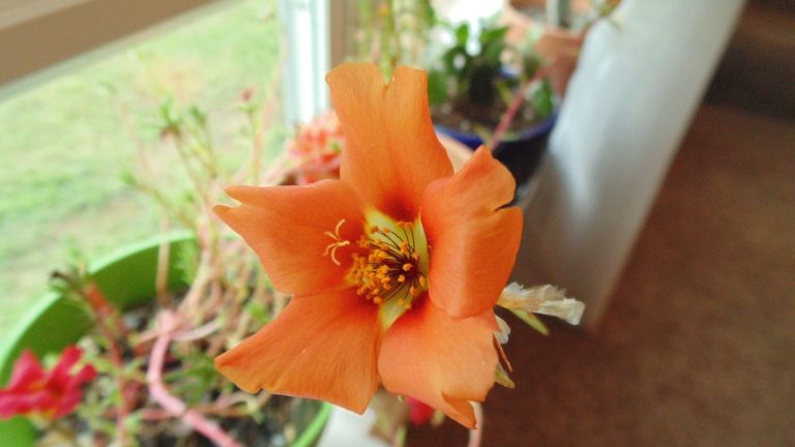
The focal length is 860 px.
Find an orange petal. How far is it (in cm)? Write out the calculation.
Pixel: (470, 236)
Opposite edges: (460, 317), (482, 147)
Size in pixels = sqrt((482 - 460)^2 + (317 - 147)^2) = 171 px
Real size: about 2.3 cm
Depth = focal length * real size / size in pixels = 860 * 2.3 / 171 = 11.6 cm
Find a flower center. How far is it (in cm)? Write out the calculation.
Pixel: (391, 264)
Opposite edges: (379, 304), (404, 221)
Size in pixels = sqrt((404 - 379)^2 + (304 - 221)^2) = 87 px
Real size: about 1.4 cm
Depth = focal length * real size / size in pixels = 860 * 1.4 / 87 = 13.8 cm
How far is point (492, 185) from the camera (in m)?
0.114
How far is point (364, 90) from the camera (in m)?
0.123
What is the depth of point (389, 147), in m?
0.126
